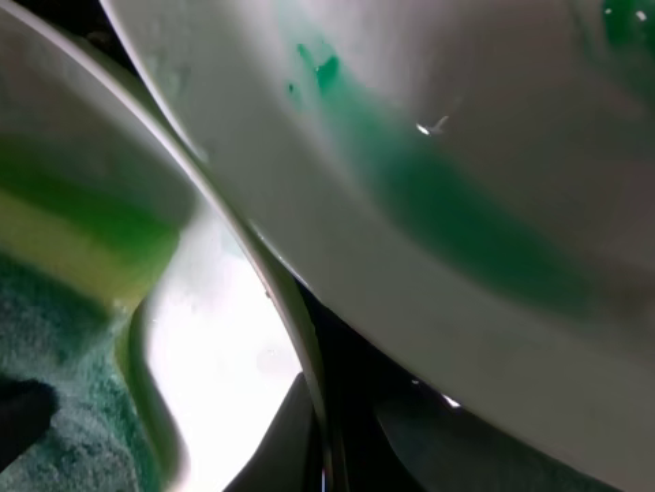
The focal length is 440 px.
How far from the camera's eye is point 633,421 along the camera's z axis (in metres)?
0.068

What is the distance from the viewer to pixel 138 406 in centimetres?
11.7

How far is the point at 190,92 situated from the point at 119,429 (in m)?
0.095

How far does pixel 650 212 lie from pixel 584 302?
0.016 meters

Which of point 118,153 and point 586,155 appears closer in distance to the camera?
point 586,155

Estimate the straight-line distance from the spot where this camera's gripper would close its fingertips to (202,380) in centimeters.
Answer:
3.3

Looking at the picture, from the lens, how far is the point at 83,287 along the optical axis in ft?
0.268

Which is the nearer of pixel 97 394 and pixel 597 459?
pixel 597 459

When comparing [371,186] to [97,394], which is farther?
[97,394]

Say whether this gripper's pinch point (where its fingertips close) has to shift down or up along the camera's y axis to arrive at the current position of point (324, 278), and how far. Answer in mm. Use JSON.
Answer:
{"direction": "up", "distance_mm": 29}

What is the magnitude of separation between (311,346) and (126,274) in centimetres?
4.0

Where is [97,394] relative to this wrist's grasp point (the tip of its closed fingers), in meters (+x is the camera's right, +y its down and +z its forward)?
(-0.058, 0.005, 0.020)

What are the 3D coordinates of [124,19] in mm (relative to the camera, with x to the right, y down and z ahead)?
(-32, -35, 68)

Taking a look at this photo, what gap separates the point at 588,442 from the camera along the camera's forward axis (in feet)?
0.227

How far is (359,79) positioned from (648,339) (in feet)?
0.193

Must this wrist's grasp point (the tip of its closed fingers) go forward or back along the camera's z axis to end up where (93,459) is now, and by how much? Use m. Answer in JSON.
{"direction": "forward", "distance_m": 0.027}

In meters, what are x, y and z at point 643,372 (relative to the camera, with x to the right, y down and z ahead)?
(0.048, 0.019, 0.068)

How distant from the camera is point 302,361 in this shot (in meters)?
0.088

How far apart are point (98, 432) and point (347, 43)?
4.59 inches

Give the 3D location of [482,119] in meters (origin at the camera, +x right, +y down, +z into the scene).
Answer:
(0.022, -0.018, 0.064)

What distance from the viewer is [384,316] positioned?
7.2cm

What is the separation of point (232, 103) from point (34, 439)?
0.300ft

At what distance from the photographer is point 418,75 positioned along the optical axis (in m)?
0.064

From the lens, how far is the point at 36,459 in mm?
121

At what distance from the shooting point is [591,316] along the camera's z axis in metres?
0.069
